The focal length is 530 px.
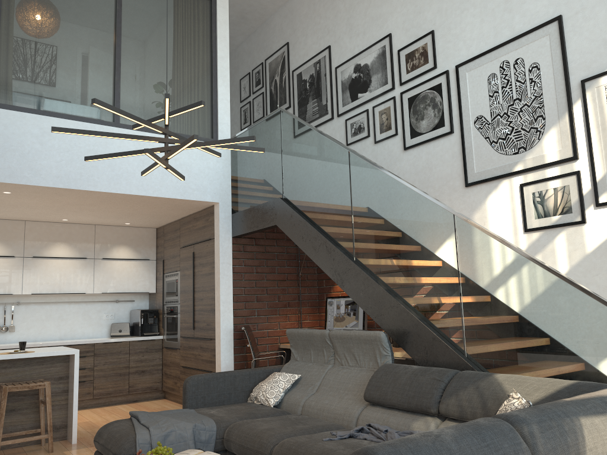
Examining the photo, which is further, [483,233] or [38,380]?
[38,380]

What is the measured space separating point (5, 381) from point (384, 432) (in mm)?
3659

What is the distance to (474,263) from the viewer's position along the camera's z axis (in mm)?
3375

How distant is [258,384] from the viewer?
4.45m

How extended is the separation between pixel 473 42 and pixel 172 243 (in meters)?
4.51

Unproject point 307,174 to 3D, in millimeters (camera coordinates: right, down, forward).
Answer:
(42, -502, 4971)

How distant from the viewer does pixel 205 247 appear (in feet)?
20.7

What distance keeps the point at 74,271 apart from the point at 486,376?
575 cm

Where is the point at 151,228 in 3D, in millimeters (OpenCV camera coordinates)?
(-2225, 22, 7693)

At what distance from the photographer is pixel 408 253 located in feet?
12.7

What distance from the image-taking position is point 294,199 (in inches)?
202

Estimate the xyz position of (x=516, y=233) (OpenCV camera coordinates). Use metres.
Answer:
(1.79, 0.05, 4.43)

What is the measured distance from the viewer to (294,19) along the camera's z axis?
7.49 m

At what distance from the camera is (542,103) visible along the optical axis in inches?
169

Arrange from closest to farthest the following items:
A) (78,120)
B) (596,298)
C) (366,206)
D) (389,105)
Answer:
(596,298) → (366,206) → (78,120) → (389,105)

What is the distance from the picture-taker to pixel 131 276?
743 centimetres

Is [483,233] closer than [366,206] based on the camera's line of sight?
Yes

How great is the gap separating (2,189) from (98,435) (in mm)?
2763

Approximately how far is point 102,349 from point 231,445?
397cm

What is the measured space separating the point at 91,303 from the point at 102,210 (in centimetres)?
179

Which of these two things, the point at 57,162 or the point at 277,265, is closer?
the point at 57,162

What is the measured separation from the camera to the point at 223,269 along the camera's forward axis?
19.6 feet

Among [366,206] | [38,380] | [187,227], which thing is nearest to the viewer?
[366,206]
